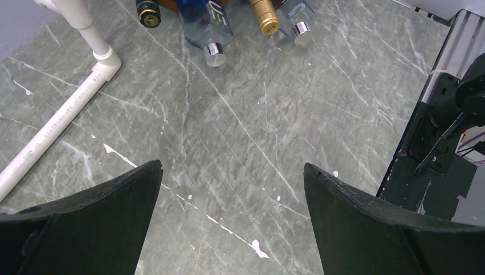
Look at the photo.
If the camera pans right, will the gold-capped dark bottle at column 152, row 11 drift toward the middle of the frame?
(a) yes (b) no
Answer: (b) no
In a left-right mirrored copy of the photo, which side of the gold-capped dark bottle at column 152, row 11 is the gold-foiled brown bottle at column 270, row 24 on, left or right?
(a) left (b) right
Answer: (a) left
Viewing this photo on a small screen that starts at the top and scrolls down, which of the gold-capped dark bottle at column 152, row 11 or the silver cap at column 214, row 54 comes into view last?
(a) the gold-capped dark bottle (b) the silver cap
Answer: (b) the silver cap
